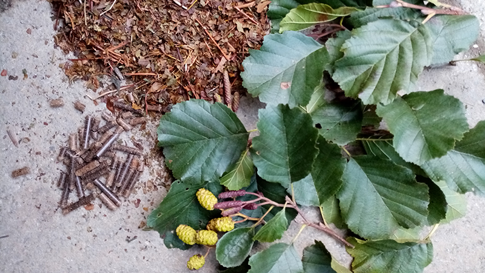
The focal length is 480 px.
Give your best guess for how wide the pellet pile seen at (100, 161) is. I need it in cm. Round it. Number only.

6

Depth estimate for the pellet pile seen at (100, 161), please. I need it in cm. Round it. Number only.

39

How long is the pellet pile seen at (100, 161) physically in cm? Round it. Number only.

10

